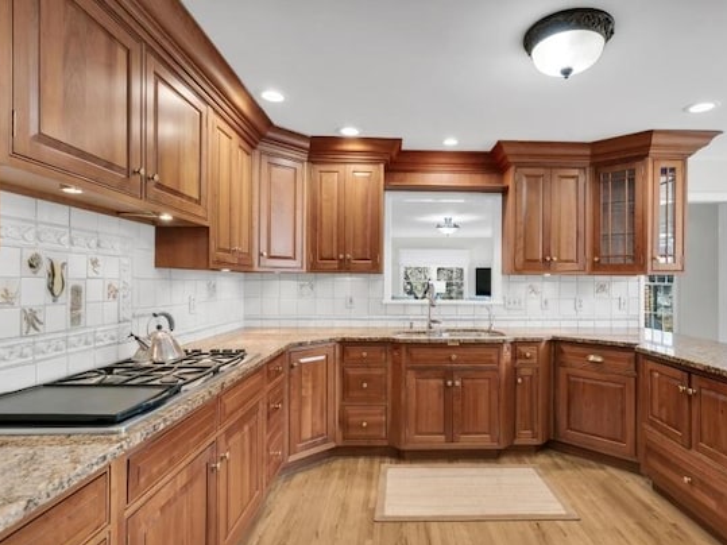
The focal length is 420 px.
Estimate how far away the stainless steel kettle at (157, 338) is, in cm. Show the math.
Opposite edges: (134, 352), (186, 352)
True size ≈ 23.9 cm
Apparent size = 186 - 134 = 52 px
Depth = focal length × true size / apparent size = 420 × 23.9 / 52 = 193.0 cm
